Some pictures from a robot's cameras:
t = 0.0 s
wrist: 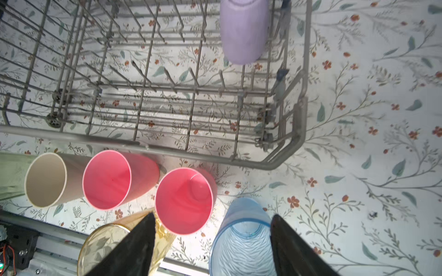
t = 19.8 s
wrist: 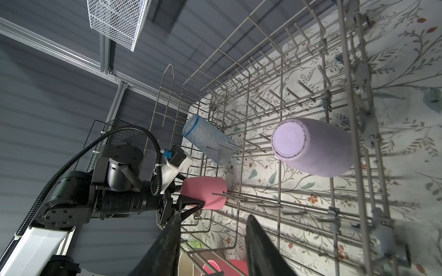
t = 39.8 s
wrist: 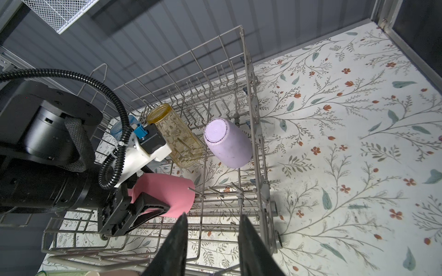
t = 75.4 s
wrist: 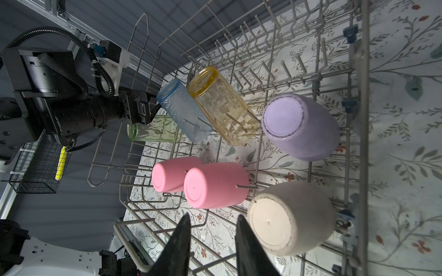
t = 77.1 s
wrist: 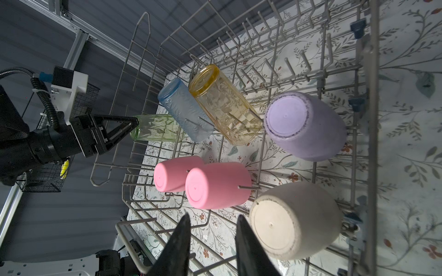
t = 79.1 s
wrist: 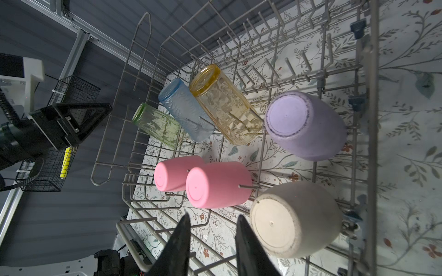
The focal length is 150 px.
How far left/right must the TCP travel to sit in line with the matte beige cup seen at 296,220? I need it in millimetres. The left-right offset of the matte beige cup seen at 296,220 with respect to the end effector is 72 mm to the right.
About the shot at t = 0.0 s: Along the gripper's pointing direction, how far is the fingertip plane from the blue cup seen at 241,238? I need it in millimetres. The gripper's remaining advance to be level with the blue cup seen at 241,238 is 106 mm.
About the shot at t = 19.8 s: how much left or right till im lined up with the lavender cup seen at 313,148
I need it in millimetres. For the fingers to line up with the lavender cup seen at 313,148, the hand should shift 110 mm to the right.
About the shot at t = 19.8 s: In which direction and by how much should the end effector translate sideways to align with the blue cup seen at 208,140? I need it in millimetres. The side-to-side move that centers the gripper on the blue cup seen at 208,140 is 20 mm to the left.
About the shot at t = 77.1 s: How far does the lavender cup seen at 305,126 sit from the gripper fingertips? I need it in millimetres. Straight-line range from the fingertips to the lavender cup seen at 305,126: 122 mm.
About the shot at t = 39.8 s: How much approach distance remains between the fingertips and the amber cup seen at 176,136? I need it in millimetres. Looking down the gripper's axis, the fingertips are behind the amber cup seen at 176,136 by 245 mm.
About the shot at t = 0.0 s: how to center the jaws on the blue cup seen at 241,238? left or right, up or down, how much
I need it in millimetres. For a straight-on approach to the blue cup seen at 241,238, shift the end effector 46 mm to the right and 186 mm down.
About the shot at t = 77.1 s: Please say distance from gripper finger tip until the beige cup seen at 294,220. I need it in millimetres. Measured from the fingertips, the beige cup seen at 294,220 is 84 mm away.
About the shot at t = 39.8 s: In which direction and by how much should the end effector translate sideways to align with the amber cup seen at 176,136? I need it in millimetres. The side offset from the fingertips to the amber cup seen at 176,136 works out to 86 mm to the left.
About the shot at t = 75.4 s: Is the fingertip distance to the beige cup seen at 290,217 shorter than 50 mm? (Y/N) N
